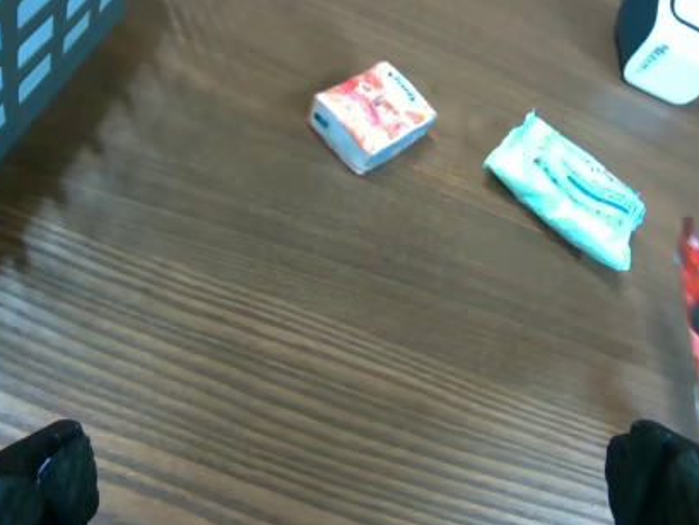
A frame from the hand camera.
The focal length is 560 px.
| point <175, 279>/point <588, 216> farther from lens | point <588, 216> |
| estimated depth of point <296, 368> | 28.6 cm |
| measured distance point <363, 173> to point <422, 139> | 6.4 cm |
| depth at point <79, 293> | 26.5 cm |
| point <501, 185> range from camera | 40.3 cm |
